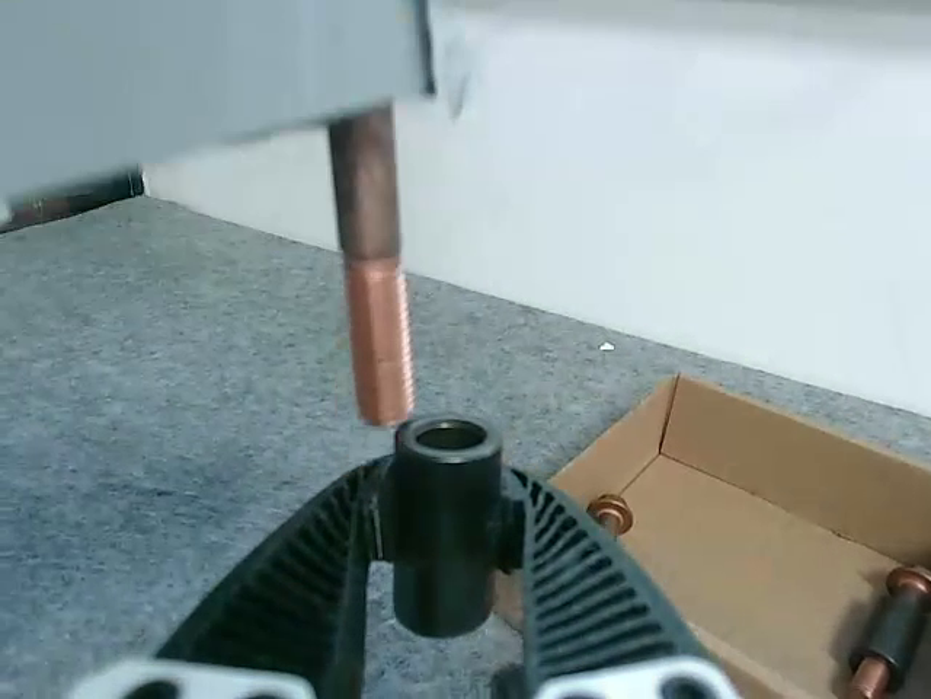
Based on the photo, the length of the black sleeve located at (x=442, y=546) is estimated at 1.5 inches.
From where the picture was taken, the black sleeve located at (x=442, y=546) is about 4.4 inches away.
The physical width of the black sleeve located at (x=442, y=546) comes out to 0.9 inches.
